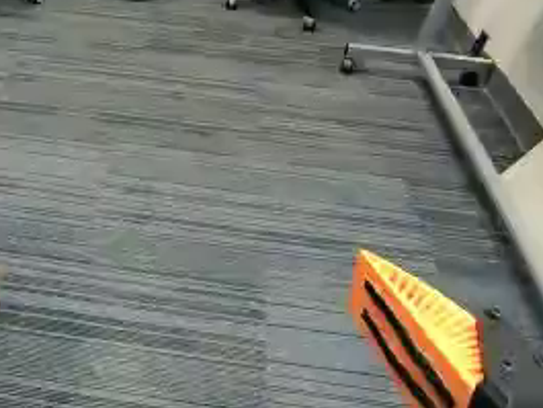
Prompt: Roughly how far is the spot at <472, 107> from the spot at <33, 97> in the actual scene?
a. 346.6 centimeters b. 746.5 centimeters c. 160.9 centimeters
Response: c. 160.9 centimeters

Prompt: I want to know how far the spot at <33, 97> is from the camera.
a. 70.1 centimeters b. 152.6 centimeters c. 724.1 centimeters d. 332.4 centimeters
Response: b. 152.6 centimeters

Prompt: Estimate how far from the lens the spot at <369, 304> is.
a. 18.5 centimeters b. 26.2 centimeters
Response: a. 18.5 centimeters

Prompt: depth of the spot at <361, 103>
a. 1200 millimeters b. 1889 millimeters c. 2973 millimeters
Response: b. 1889 millimeters

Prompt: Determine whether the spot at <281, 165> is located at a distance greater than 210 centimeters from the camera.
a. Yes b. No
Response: b. No

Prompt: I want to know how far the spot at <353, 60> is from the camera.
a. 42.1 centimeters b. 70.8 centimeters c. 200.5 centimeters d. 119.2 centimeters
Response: c. 200.5 centimeters

